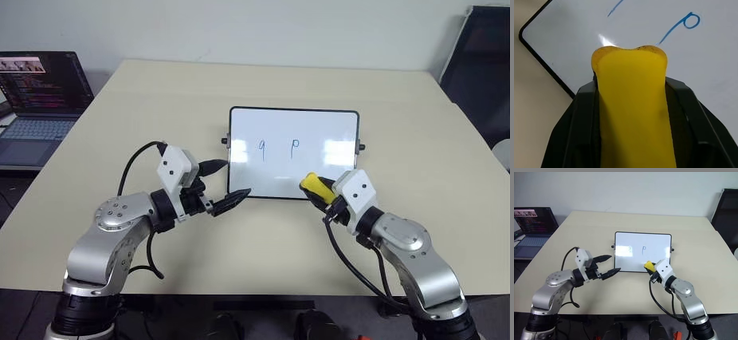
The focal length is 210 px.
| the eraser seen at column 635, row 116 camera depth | 8 cm. |
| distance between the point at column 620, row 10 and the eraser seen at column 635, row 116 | 17 cm. |
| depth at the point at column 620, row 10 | 22 cm. |
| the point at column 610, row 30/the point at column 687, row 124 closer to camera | The point at column 687, row 124. |
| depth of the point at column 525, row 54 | 23 cm. |
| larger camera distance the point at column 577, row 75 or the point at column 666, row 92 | The point at column 577, row 75. |
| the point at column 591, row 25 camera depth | 22 cm. |
